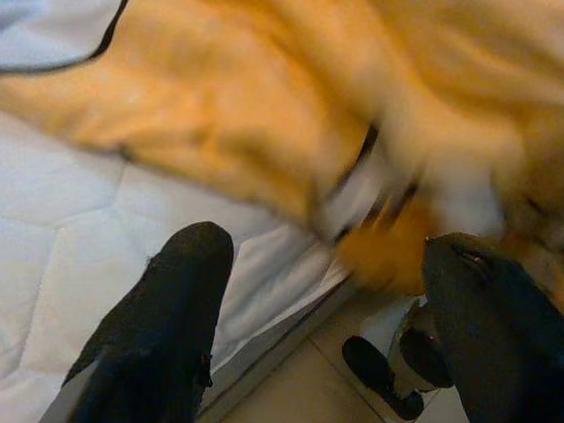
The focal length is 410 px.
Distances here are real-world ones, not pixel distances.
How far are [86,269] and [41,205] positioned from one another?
0.162 feet

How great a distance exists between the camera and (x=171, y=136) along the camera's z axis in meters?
0.259

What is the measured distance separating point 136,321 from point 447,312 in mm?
63

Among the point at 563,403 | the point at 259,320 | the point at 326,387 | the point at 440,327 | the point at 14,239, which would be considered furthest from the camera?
the point at 326,387

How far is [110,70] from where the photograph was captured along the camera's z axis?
261mm

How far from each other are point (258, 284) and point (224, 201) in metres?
0.074

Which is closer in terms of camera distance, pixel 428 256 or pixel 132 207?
pixel 428 256

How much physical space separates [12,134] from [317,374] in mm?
718

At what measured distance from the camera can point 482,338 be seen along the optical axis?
72mm

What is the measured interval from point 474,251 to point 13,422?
0.848 ft

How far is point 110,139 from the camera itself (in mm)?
255

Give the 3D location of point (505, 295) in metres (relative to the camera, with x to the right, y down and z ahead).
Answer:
(0.039, 0.015, 0.070)

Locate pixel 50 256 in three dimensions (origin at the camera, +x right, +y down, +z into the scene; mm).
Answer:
(-138, 27, 244)

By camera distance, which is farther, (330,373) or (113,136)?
(330,373)

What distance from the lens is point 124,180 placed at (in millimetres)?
262

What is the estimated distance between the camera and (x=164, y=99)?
0.862 feet

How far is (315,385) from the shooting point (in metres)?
0.816

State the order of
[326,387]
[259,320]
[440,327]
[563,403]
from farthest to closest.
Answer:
[326,387] > [259,320] > [440,327] > [563,403]

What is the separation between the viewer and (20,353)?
23.1 cm

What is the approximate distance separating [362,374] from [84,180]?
0.719 m

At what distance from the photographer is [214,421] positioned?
2.102ft

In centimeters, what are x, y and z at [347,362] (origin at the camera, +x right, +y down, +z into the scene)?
(13.5, 31.0, 83.0)
